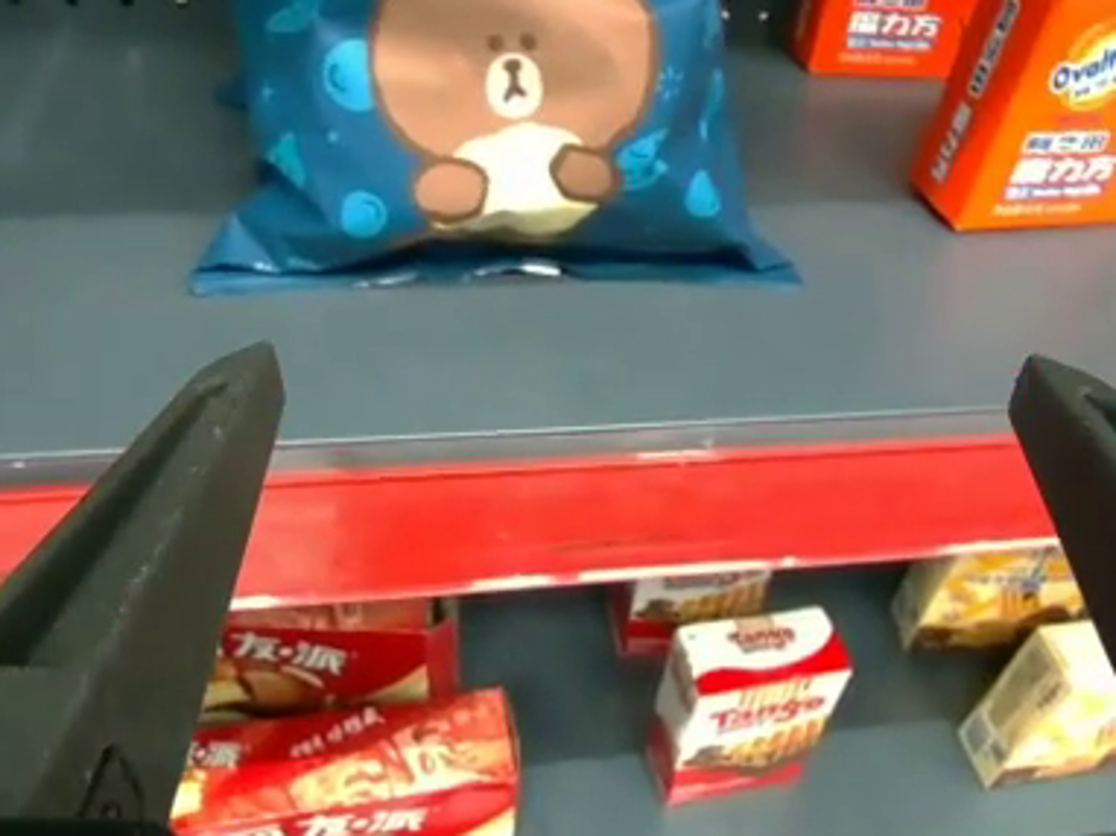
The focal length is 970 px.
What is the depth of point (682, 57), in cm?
31.1
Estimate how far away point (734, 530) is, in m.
0.331
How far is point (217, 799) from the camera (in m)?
0.509
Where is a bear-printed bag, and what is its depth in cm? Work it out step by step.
Location: (477, 19)
Opposite edges: (244, 88), (723, 76)
Size in the image = √((723 - 244)² + (88 - 76)²) = 479 px
True size ≈ 15.8 cm
Depth = focal length × true size / size in the image = 970 × 15.8 / 479 = 32.0 cm
